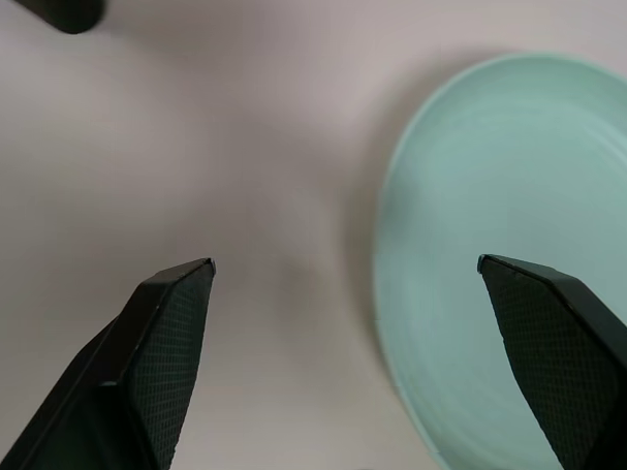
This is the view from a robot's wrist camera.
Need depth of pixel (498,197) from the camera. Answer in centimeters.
18.0 centimeters
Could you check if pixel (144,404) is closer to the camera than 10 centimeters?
yes
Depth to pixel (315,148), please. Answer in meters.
0.158 meters
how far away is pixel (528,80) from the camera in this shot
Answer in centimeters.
18.7 centimeters
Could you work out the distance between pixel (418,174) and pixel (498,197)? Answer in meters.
0.041 meters
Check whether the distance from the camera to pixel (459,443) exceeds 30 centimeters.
no
